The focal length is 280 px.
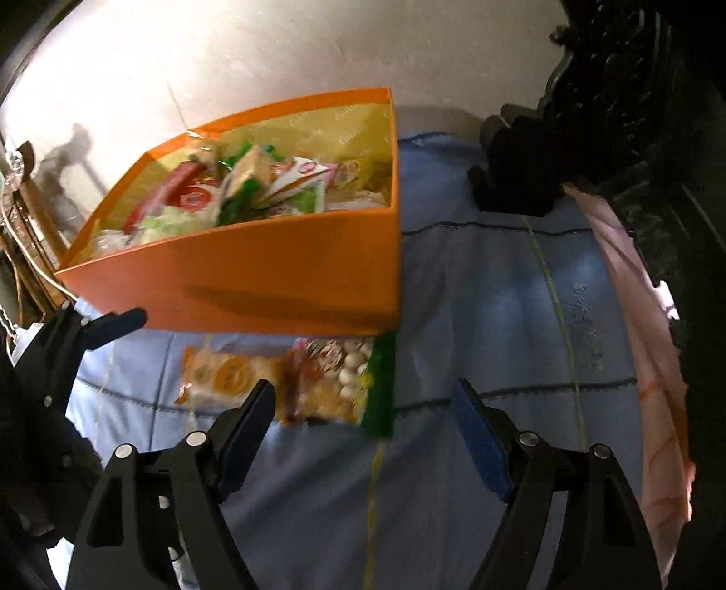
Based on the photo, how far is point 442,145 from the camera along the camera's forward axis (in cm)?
28.9

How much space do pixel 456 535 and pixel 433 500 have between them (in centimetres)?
3.1

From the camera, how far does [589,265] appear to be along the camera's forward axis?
0.692 ft

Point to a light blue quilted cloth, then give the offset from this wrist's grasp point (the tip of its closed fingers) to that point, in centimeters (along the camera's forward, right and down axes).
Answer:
(490, 290), offset (8.6, 10.3, -5.1)

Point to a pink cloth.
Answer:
(635,317)

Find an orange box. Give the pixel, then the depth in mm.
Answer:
(254, 268), 139 mm

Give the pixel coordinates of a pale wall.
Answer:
(272, 49)

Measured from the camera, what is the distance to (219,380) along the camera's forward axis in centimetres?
18.2

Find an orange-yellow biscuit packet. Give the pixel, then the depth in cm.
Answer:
(226, 374), 18.3 cm

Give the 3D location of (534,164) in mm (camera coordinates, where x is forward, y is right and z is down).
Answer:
(209, 165, -139)

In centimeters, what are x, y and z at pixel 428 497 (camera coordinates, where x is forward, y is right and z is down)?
(14.3, 4.0, 11.7)

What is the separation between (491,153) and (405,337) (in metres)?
0.190

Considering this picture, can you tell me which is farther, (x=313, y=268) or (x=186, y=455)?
(x=313, y=268)

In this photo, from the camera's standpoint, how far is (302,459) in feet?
0.532

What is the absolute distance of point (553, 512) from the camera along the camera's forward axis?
11.9 centimetres

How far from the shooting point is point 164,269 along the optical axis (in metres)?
0.140

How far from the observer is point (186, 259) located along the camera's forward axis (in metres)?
0.132

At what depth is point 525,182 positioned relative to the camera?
229 millimetres

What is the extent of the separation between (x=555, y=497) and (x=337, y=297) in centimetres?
20.1

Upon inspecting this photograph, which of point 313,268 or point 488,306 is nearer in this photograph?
point 313,268

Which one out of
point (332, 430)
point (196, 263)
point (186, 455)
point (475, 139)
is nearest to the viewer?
point (186, 455)

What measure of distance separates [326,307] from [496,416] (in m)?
0.117
